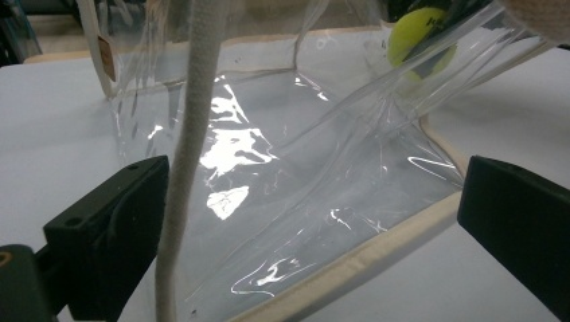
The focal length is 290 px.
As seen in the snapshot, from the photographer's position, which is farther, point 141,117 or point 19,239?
point 141,117

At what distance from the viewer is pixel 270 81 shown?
321mm

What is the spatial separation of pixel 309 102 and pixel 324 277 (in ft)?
0.617

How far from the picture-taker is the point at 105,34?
235mm

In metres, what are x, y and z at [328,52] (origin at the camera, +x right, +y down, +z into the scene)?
(0.063, -0.158, 0.424)

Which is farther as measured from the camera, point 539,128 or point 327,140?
point 539,128

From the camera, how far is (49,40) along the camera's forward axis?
1.918m

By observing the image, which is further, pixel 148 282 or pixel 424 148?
pixel 424 148

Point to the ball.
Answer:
[418,39]

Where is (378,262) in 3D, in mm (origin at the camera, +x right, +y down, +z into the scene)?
(47, 51, 145)

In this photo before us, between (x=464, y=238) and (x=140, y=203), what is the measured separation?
0.171 metres

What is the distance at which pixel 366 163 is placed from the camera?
0.216 metres

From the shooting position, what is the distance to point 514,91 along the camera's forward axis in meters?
0.354

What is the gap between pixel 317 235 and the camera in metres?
0.163

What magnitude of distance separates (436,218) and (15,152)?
0.928 feet

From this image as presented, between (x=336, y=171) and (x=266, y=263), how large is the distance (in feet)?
0.287

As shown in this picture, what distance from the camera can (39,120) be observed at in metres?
0.237

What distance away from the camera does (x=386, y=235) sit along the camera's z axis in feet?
0.509
